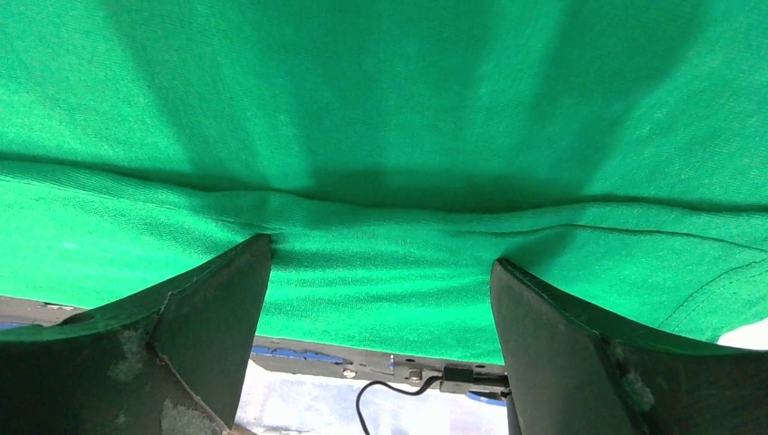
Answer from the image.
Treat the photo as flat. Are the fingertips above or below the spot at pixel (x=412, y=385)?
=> above
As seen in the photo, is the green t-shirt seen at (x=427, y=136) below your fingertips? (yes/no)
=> no
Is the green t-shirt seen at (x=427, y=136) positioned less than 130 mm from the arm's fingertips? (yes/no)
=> yes
